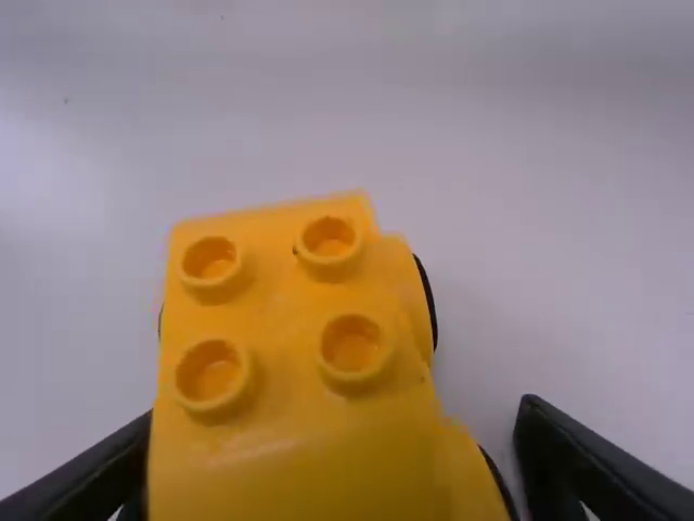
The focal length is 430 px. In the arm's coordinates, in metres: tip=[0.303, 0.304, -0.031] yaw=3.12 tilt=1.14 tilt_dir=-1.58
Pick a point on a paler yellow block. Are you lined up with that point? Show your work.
Paler yellow block: pixel (297, 409)
Where the gripper would land, going straight down: (351, 421)
Offset right in the picture ≈ -0.007 m
Offset up in the picture ≈ -0.010 m (measured in the arm's xy plane; from this camera angle, the point appears above the landing spot)
Picture right, in the arm's axes = (cos(yaw), sin(yaw)) = (cos(3.12), sin(3.12)) = (-1.000, 0.022)
Picture up, in the arm's axes = (-sin(yaw), cos(yaw)) = (-0.022, -1.000)
Move = offset right * picture right + offset up * picture up = -0.007 * (-1.000, 0.022) + (-0.010) * (-0.022, -1.000) = (0.007, 0.010) m
Goal = tip + move = (0.303, 0.304) + (0.007, 0.010) = (0.310, 0.314) m
Distance to move = sqrt(0.007^2 + 0.010^2) = 0.012 m
Lined up (within 0.02 m)? 0.012 < 0.02, so yes
